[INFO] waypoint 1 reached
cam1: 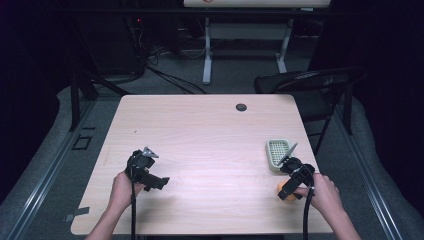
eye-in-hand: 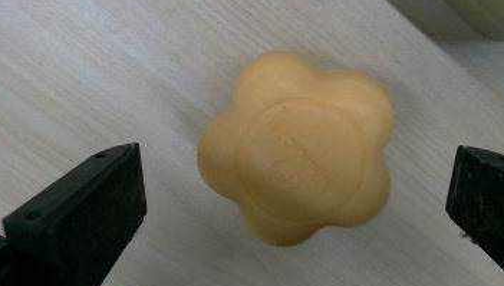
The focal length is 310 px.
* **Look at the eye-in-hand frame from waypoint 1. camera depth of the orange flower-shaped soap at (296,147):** 93 mm
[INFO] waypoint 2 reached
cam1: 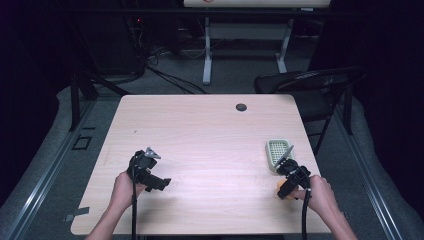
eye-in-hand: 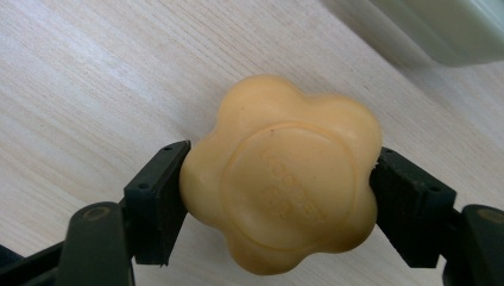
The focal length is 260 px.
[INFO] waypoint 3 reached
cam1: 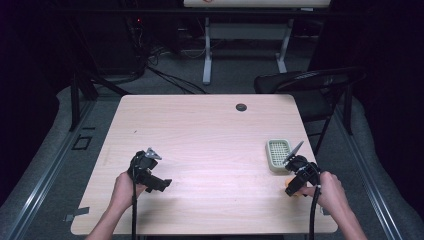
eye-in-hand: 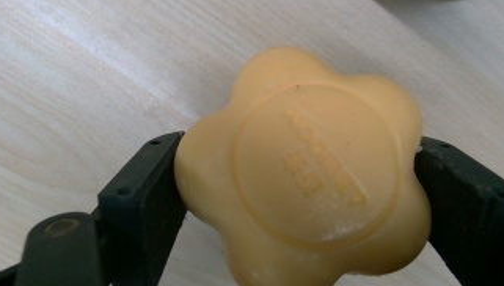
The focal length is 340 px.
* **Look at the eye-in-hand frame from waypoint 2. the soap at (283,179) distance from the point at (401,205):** 35 mm
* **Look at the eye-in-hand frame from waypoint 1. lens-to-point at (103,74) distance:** 128 mm
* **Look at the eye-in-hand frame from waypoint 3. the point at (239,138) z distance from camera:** 74 mm
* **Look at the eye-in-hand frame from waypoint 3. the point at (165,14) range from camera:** 126 mm
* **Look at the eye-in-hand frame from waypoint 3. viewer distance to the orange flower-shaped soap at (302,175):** 71 mm
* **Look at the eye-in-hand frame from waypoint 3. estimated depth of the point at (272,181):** 72 mm
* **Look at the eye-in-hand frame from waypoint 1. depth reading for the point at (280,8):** 115 mm
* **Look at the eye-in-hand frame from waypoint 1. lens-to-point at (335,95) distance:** 92 mm
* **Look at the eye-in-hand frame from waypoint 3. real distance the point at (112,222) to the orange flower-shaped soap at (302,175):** 40 mm
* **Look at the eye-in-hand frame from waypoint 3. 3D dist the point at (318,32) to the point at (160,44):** 59 mm
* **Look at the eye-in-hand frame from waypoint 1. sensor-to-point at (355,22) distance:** 115 mm
